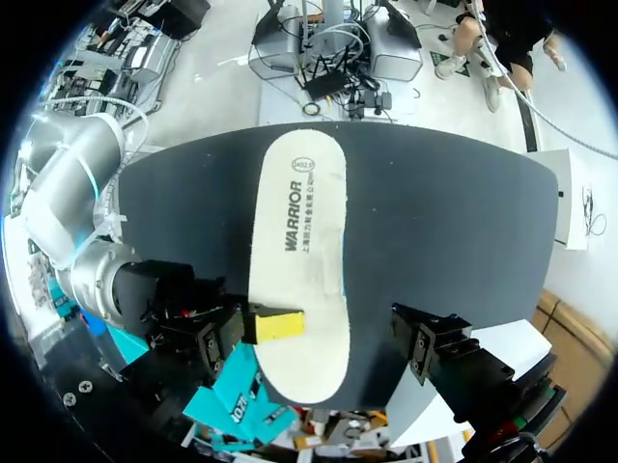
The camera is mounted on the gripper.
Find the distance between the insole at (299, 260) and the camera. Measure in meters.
0.150 metres
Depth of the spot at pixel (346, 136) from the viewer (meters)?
0.278 metres
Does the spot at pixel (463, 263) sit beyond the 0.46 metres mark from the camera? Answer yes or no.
no
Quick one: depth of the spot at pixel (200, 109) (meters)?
0.970 metres
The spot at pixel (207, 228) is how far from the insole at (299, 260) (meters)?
0.270 metres
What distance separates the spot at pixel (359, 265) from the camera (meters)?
0.322 metres
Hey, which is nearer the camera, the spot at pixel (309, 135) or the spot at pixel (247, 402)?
the spot at pixel (309, 135)
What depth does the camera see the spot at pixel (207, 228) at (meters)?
0.337 metres
